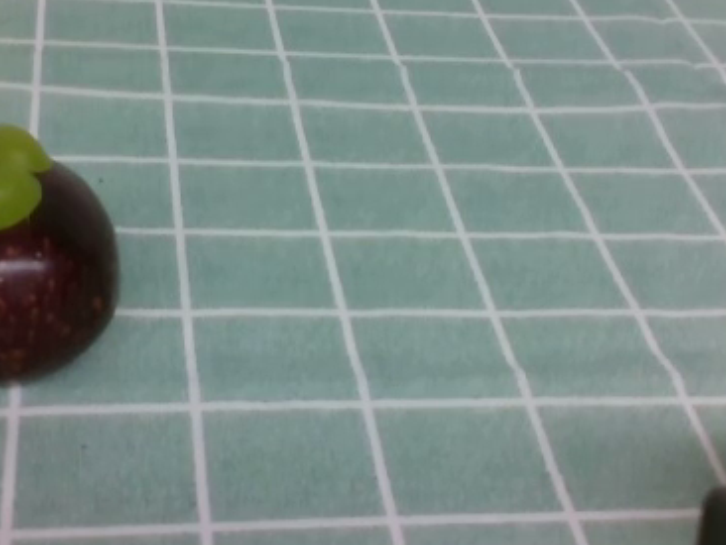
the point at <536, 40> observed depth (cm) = 54.0
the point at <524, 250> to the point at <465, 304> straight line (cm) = 4.0
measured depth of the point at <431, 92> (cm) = 49.3
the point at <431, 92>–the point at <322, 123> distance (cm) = 5.5
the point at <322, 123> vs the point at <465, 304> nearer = point at <465, 304>
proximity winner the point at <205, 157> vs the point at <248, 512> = point at <248, 512>
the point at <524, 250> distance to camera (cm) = 42.1
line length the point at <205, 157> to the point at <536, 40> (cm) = 18.2
